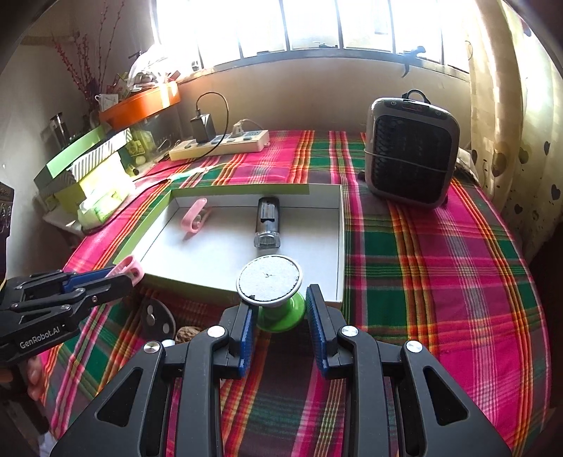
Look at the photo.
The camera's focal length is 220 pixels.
- point column 223, row 219 depth from viewpoint: 11 inches
- point column 393, row 90 depth from viewpoint: 16 inches
- point column 182, row 162 depth from viewpoint: 18 inches
- point column 336, row 152 depth from viewpoint: 15 inches
- point column 235, row 277 depth from viewpoint: 8 inches
- point column 419, row 142 depth from viewpoint: 7 inches
